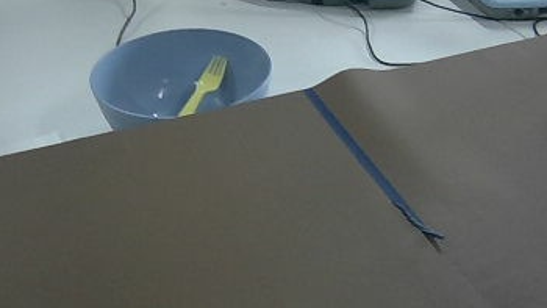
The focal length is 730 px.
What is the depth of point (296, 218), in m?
0.57
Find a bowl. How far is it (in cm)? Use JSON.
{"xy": [143, 82], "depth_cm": 83.3}
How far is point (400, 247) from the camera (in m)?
0.54
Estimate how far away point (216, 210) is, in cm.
58.3
